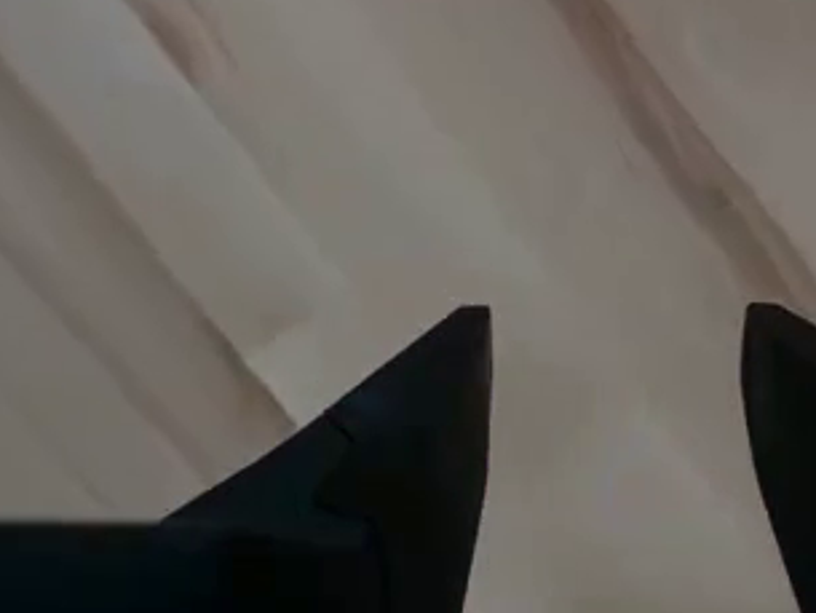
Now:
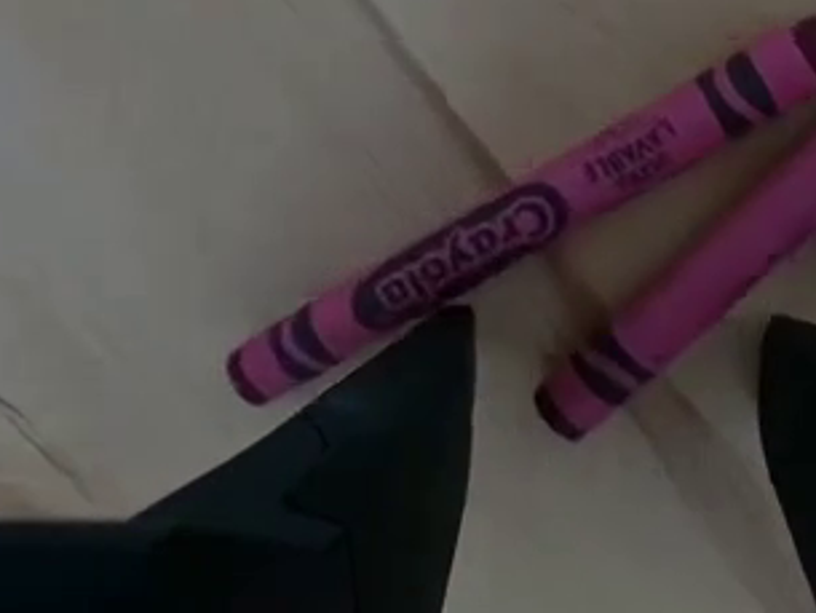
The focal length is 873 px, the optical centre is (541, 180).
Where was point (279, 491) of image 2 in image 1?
on the gripper
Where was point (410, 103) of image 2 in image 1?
out of view
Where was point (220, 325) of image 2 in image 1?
out of view
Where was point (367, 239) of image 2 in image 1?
out of view
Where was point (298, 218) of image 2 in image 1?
out of view
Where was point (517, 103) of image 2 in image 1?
out of view
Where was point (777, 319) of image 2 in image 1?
on the gripper
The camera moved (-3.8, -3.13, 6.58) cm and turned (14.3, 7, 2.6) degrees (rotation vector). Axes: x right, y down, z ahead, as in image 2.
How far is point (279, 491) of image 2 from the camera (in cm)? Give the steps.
In image 1: it moves with the camera, so can't triangulate
Depth ≈ 6.0 cm
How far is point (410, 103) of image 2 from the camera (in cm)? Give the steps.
In image 1: out of view, so can't triangulate
Depth ≈ 10.3 cm
